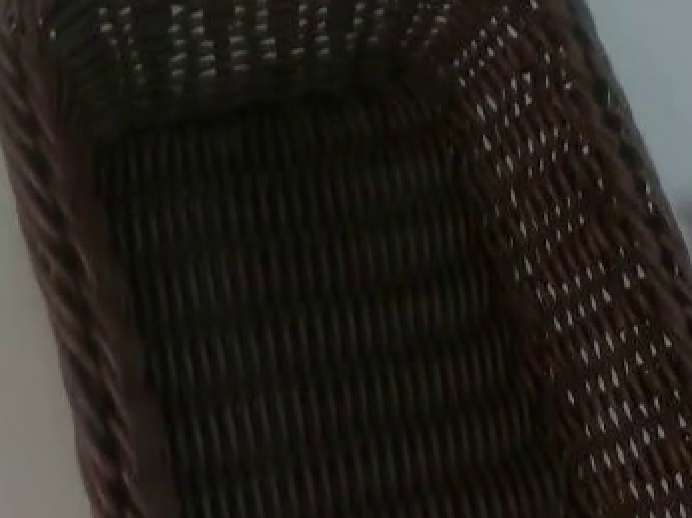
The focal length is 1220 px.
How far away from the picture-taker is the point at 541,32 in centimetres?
41.4

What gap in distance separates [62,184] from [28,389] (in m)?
0.077

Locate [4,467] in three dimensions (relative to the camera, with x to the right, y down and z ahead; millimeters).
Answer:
(-104, 64, 370)

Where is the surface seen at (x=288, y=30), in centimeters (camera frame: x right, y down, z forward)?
(-2.0, -7.8, 41.8)

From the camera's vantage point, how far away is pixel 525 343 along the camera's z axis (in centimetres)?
42.3

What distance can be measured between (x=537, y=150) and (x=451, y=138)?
43 millimetres

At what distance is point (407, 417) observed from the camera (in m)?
0.402

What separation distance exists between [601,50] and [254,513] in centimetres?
18.7

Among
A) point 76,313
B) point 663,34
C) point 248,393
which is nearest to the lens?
point 76,313

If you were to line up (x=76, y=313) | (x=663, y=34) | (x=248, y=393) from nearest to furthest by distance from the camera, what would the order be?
(x=76, y=313) → (x=248, y=393) → (x=663, y=34)

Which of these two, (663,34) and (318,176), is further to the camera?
(663,34)

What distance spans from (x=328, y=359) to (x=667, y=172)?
0.168m

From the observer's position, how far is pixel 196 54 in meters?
0.407

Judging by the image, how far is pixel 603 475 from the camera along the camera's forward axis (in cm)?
39.7

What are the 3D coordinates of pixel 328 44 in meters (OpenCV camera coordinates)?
(-0.006, -0.075, 0.430)

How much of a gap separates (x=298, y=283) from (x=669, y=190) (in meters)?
0.162

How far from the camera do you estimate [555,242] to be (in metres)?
0.411

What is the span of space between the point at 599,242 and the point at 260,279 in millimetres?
110

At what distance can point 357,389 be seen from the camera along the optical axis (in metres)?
0.400

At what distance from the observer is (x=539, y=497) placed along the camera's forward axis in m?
0.404

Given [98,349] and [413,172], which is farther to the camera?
[413,172]

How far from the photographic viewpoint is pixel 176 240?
405 millimetres

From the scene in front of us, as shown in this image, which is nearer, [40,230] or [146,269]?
[40,230]
